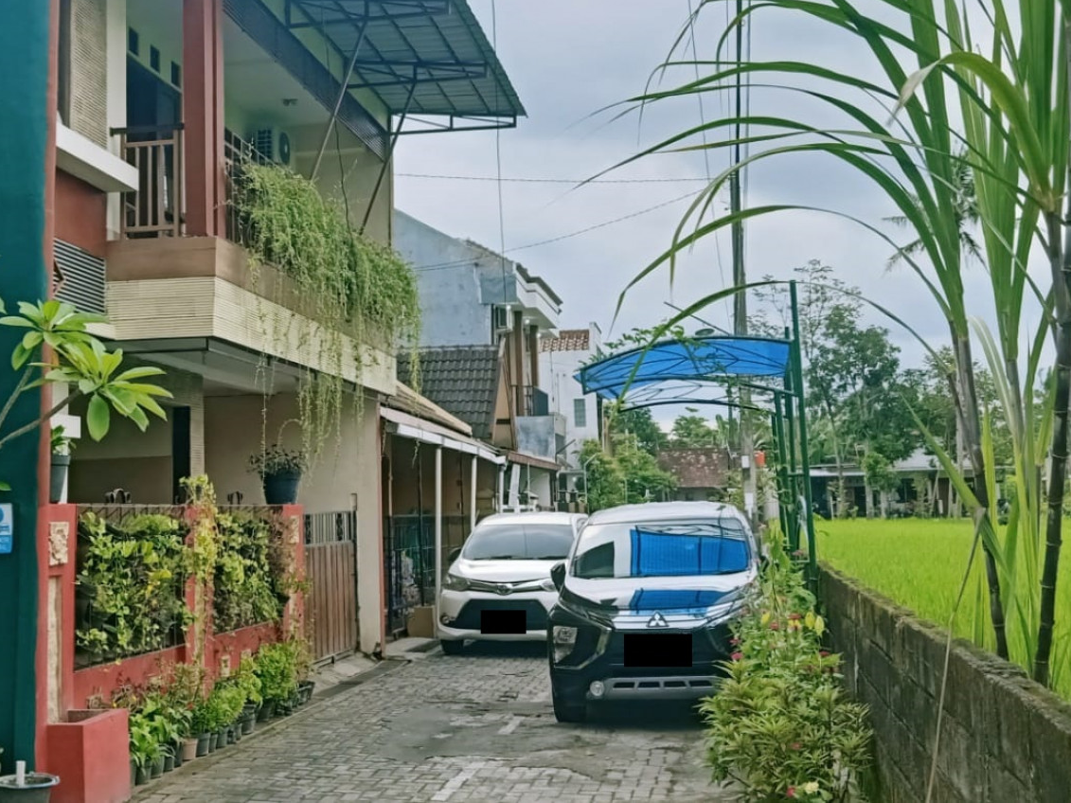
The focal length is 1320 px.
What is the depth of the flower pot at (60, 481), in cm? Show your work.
Edges: (61, 453), (58, 503)
Actual size ≈ 31.9 cm
Size in the image = √((61 − 58)² + (503 − 453)²) = 50 px
Depth = focal length × actual size ÷ size in the image = 1320 × 31.9 ÷ 50 = 842.2 cm
